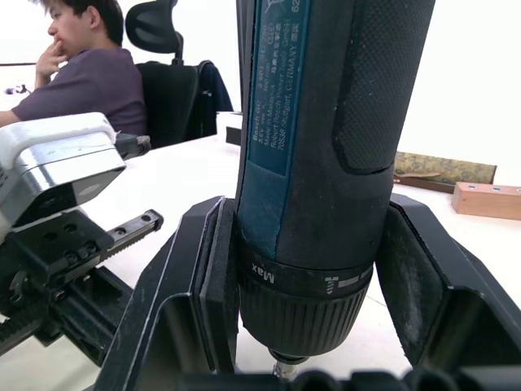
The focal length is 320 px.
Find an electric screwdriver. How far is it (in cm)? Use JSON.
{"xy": [331, 72], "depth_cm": 5.7}
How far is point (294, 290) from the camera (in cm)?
7.3
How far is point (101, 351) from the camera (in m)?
0.132
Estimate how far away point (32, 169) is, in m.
0.103
